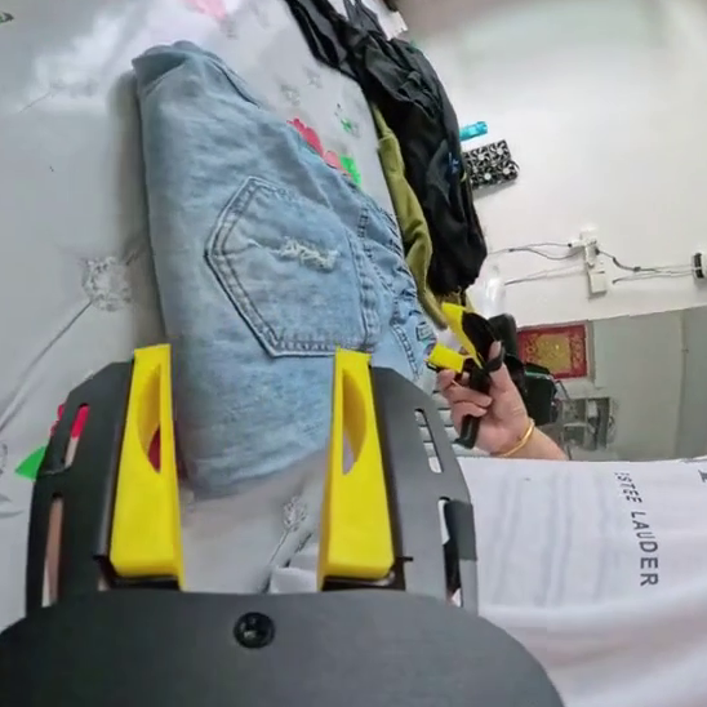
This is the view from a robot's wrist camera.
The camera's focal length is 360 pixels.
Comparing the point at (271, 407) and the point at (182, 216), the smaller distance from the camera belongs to the point at (182, 216).
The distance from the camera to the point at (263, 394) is 7.7 inches.
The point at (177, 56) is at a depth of 6.8 inches.
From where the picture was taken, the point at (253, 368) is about 7.5 inches away.
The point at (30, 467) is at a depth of 4.7 inches.
